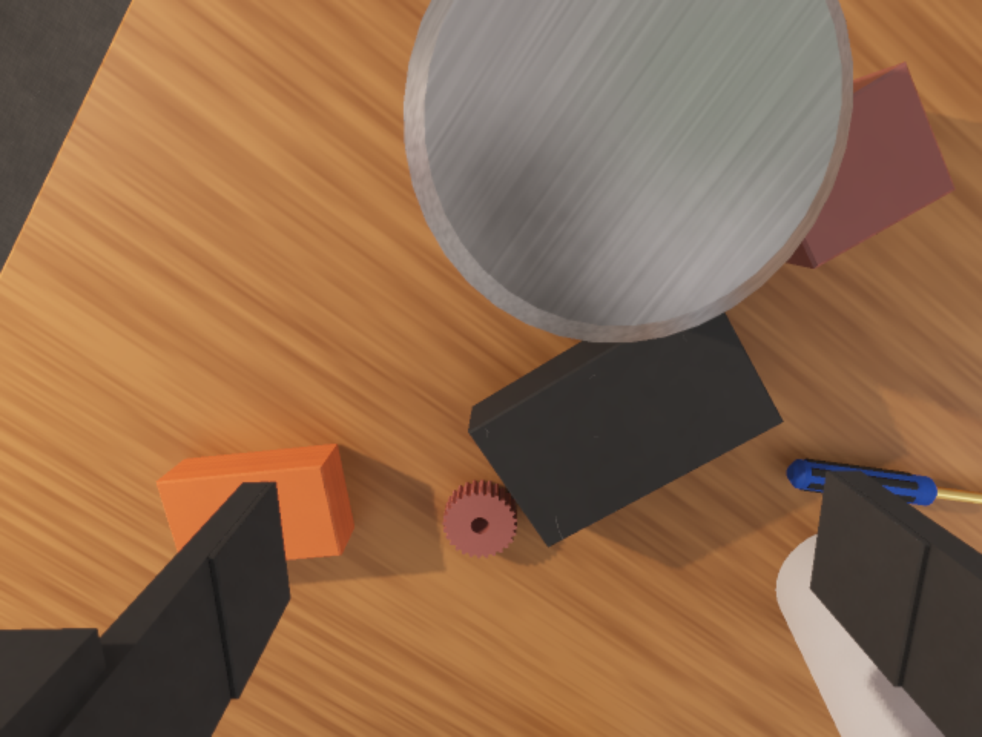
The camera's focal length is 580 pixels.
is it lined up with the block @ (x=878, y=168) within 1.9 inches or not
Reply YES or NO.

NO

Tell me if the tool tip is pointed at the gear with no more than 2 inches of miss. Reply YES or NO.

NO

Relative to the claw's center line in the wrist camera, how far up or down is the can, in inches?

2.6 inches up

pointing line of jaws within 2 inches of the block @ (x=299, y=493)
Reply YES or NO.

NO

Please say whether the screwdriver lies to the right of the robot's hand. Reply YES or NO.

YES

Along the gripper frame's vertical axis, how far is the spot at pixel (x=260, y=274) from where the gripper points, in inches?

1.4 inches up

Is the can located at the right of the gripper, in this picture? Reply YES or NO.

YES

